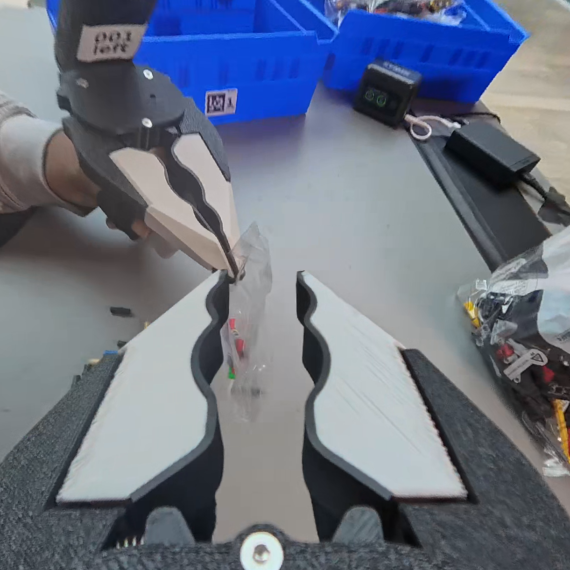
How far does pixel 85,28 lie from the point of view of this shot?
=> 21.0 cm, roughly.
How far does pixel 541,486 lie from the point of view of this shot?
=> 6.5 cm, roughly.
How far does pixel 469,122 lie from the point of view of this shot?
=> 62.2 cm, roughly.
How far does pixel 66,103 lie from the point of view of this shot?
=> 22.8 cm, roughly.
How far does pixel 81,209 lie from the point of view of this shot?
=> 31.0 cm, roughly.
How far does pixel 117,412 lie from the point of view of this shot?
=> 7.4 cm, roughly.
